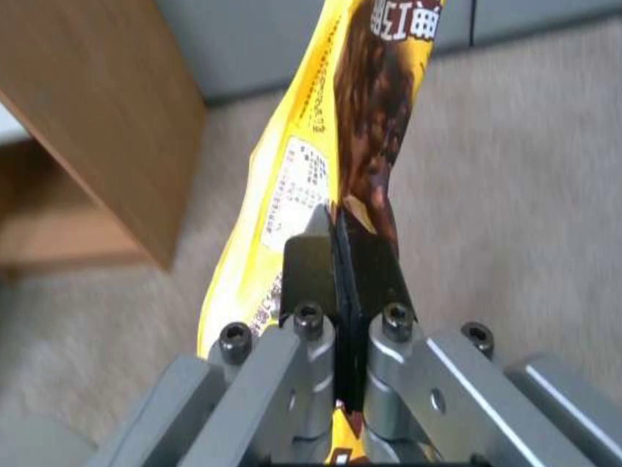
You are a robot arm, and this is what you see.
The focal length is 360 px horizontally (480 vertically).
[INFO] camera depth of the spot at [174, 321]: 500 millimetres
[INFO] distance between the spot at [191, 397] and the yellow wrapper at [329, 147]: 87 millimetres
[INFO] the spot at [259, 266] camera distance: 149 millimetres
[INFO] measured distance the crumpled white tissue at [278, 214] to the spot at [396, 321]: Can't see any crumpled white tissue
